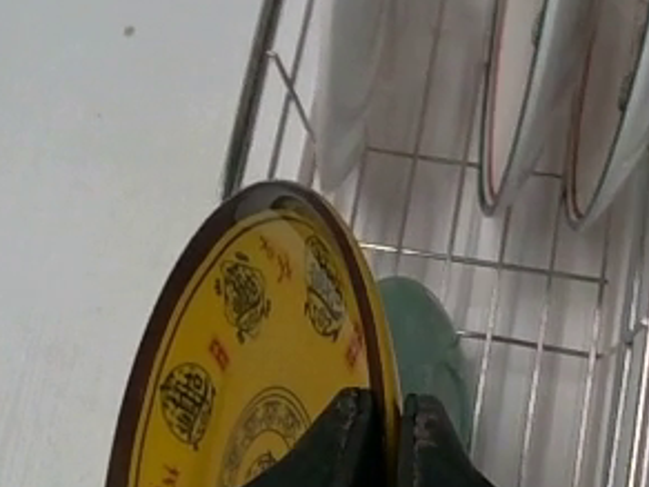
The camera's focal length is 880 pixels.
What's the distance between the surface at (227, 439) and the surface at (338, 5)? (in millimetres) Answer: 159 mm
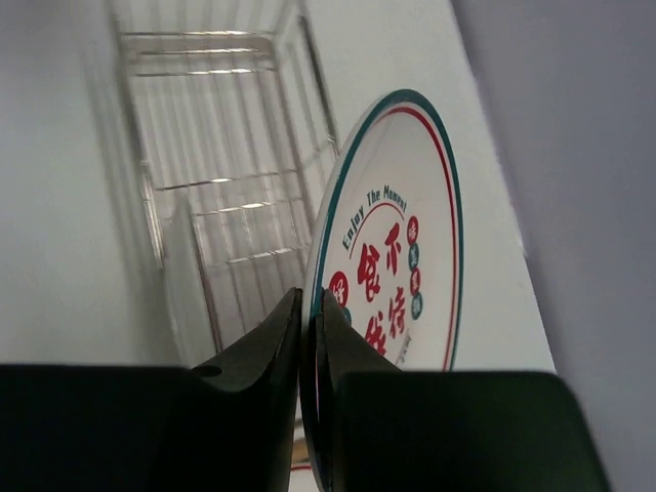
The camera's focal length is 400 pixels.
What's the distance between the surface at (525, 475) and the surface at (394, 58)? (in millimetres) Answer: 653 mm
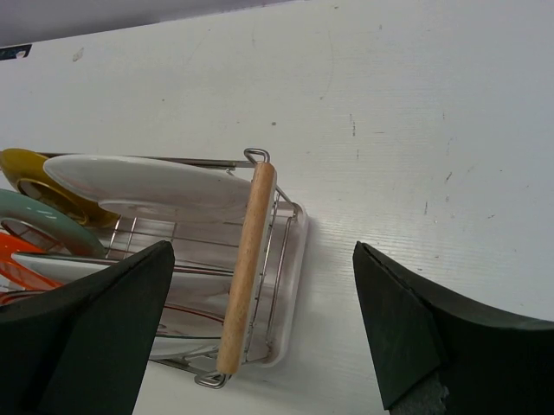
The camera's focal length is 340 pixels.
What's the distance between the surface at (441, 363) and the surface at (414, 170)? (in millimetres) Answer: 352 mm
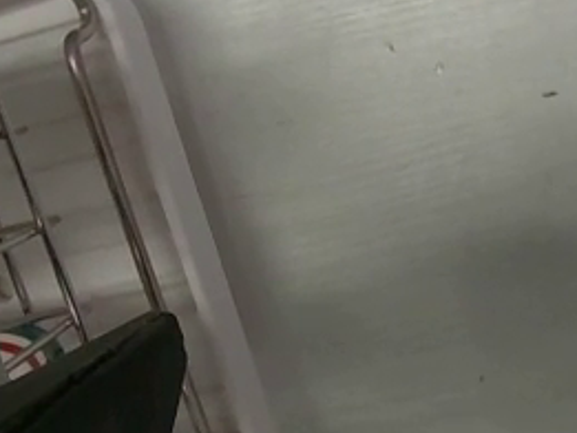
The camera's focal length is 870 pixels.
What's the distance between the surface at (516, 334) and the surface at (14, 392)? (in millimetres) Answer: 203 mm
